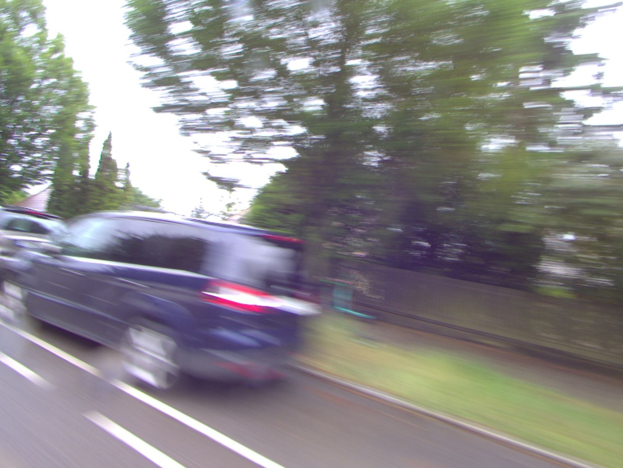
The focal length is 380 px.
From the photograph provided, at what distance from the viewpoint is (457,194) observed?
27.5 ft

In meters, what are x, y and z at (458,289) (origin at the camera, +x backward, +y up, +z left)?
(-8.63, -1.24, -3.40)

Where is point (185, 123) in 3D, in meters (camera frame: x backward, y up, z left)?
(-7.19, 1.91, 2.26)

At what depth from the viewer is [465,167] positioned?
319 inches

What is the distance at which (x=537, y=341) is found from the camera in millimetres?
7538

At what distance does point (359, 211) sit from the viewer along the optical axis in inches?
496

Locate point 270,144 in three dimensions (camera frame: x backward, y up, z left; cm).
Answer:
(-796, 174, 81)

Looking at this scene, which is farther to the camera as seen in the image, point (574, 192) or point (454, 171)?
point (454, 171)

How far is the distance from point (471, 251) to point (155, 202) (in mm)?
24320

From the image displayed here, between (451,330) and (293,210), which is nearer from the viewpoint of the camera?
(451,330)

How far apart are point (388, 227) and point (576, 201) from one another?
5.32 metres

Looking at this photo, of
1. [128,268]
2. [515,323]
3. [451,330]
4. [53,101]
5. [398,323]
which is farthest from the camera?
[53,101]

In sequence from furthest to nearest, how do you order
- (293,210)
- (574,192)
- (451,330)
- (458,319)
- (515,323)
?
1. (293,210)
2. (458,319)
3. (451,330)
4. (515,323)
5. (574,192)

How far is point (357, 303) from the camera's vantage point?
9.89 metres

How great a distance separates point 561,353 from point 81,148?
55.1ft

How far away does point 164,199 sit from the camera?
2851 cm

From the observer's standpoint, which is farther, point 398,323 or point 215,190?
point 398,323

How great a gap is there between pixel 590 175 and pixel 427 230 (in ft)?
12.9

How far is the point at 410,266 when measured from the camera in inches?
418

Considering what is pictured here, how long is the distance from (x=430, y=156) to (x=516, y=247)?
4.28 m

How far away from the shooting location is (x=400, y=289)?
9236 mm

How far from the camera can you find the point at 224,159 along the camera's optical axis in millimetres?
7684

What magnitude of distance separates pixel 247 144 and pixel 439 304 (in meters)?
6.35
